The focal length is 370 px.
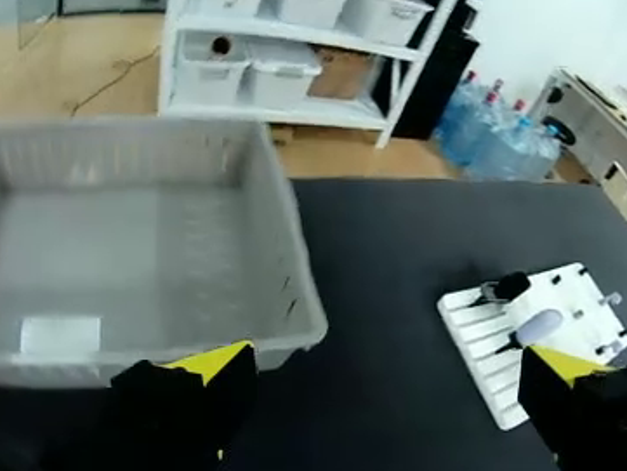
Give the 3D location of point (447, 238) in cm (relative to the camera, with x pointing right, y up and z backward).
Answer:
(16.5, -0.5, -43.4)

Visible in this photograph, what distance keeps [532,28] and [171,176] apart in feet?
8.069

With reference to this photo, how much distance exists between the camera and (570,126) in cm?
242.2

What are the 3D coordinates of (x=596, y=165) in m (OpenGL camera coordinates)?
(2.264, 0.551, -2.273)

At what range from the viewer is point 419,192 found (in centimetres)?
48.5

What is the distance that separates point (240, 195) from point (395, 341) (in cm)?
22.1

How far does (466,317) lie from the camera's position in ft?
1.142

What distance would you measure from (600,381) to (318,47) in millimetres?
1791

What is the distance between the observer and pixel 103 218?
1.089 ft

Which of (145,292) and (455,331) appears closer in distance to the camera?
(145,292)

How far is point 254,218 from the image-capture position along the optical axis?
0.352 metres

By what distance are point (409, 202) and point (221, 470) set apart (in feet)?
1.243

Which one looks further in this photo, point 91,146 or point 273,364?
point 91,146

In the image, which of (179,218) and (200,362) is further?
(179,218)

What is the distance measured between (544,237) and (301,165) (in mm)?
1282

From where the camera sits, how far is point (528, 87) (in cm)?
218.8

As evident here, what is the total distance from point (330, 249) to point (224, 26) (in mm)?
1237

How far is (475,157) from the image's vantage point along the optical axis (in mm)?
1829

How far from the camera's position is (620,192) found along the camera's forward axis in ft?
3.859

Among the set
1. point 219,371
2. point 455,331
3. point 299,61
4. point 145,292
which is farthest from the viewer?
point 299,61

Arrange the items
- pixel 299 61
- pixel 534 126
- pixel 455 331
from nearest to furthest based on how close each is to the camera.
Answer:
1. pixel 455 331
2. pixel 299 61
3. pixel 534 126

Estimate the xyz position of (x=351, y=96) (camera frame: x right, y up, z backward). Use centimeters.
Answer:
(18.5, 73.5, -183.7)

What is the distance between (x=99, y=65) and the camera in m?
1.849
